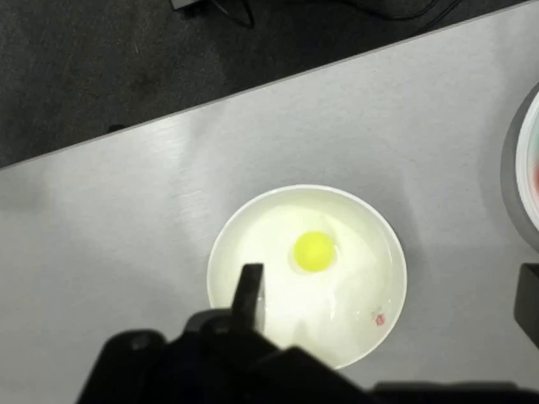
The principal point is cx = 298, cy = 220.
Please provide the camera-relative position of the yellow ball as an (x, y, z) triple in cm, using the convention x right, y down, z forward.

(1.4, 3.1, 44.5)

